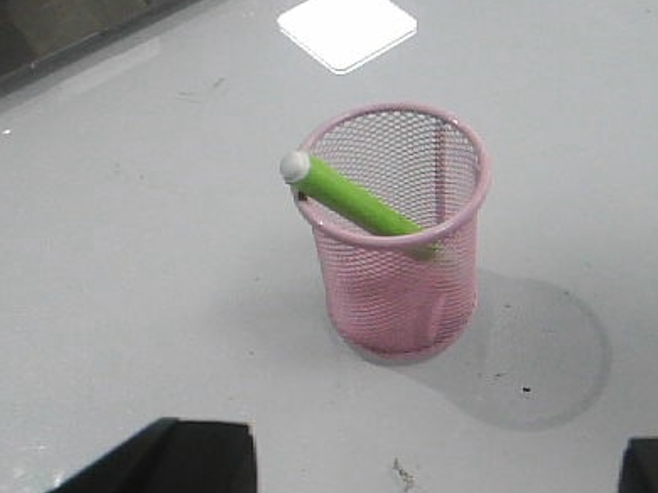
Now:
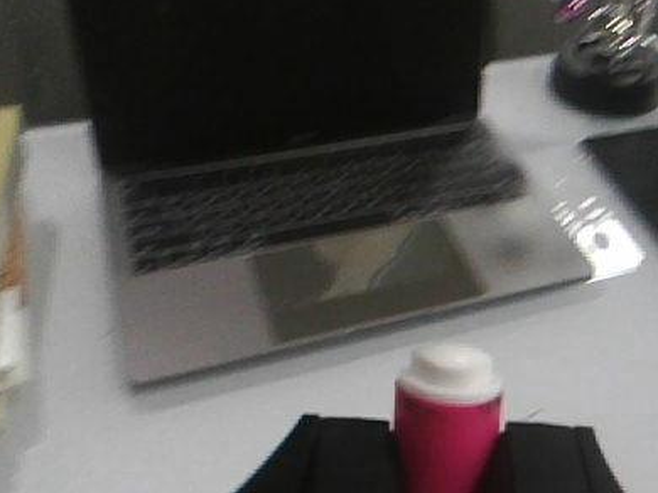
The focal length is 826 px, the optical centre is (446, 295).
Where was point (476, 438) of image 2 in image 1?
moved
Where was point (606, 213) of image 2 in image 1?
out of view
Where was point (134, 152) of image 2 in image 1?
out of view
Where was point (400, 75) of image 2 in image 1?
out of view
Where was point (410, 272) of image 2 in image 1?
[80, 5]
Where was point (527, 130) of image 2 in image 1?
out of view
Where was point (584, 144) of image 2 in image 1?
out of view
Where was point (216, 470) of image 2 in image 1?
out of view
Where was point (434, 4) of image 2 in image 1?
out of view
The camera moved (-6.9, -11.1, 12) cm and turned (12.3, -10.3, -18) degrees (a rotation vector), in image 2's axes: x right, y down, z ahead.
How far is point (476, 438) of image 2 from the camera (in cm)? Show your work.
Same point in image 1: it moved, so can't triangulate
Estimated depth ≈ 11.0 cm
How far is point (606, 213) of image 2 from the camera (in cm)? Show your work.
Same point in image 1: out of view, so can't triangulate
Estimated depth ≈ 62.6 cm
